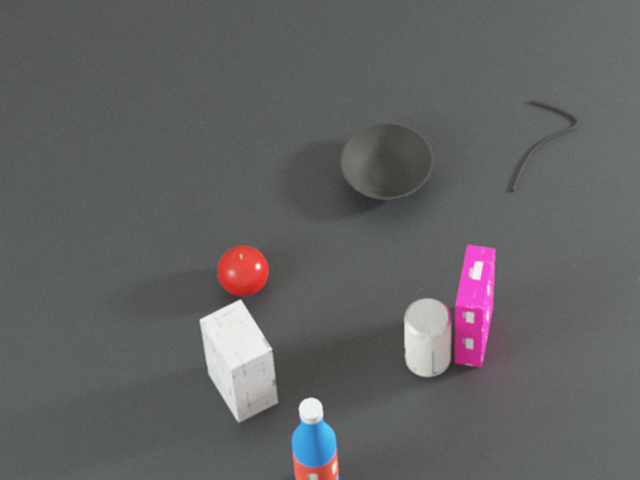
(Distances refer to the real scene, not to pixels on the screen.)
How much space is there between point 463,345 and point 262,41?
0.672 meters

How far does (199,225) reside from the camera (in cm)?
366.0

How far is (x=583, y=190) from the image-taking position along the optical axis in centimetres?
366.6

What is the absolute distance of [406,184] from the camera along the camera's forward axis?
144.87 inches

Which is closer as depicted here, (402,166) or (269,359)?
(269,359)

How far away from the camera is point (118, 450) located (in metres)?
3.461

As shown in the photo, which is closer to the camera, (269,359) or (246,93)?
(269,359)

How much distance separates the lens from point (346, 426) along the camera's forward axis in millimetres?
3467

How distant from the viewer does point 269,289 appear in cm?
359.5

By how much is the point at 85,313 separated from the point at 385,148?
0.531m

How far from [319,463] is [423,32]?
2.799 feet

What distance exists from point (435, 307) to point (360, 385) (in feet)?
0.572

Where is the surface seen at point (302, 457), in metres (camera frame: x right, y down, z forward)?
(-0.024, 0.298, 3.290)

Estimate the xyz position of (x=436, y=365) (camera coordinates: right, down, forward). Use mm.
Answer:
(169, 182, 3476)

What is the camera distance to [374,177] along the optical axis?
3689mm

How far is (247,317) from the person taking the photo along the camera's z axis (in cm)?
338.7
